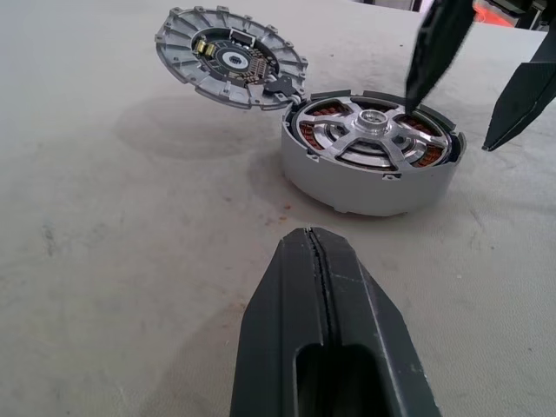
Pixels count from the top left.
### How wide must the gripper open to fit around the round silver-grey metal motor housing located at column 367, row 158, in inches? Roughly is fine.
I'd say 3 in.

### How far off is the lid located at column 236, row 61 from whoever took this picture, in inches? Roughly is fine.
Looks like 8 in.

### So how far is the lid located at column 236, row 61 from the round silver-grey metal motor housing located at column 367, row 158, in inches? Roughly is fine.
roughly 4 in

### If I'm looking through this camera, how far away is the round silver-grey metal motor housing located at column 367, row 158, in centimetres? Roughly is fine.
16 cm or so.

